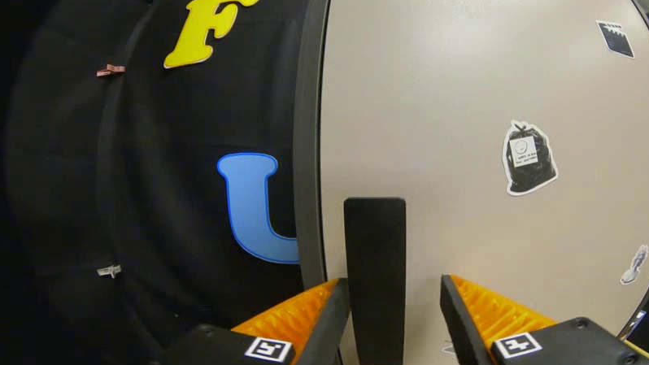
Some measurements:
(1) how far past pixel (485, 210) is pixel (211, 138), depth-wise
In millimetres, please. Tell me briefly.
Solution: It's 485 mm farther away.
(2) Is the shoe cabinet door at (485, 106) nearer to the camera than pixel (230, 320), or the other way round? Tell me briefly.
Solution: The shoe cabinet door at (485, 106).
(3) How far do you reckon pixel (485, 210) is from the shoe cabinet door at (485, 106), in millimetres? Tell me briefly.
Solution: They're about 75 mm apart.
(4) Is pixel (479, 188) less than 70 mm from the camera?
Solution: no
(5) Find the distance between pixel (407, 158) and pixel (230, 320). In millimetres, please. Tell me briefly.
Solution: They're about 778 mm apart.
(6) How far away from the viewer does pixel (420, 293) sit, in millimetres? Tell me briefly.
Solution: The depth is 154 mm.
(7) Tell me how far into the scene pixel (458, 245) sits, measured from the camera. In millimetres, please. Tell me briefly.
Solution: Depth: 146 mm.
